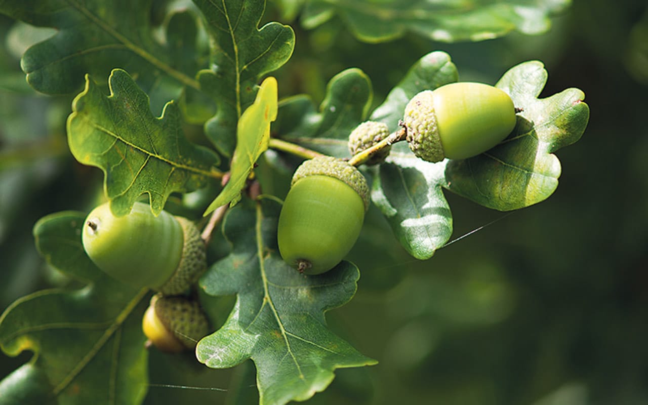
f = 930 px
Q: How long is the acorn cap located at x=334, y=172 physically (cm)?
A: 1.6 centimeters.
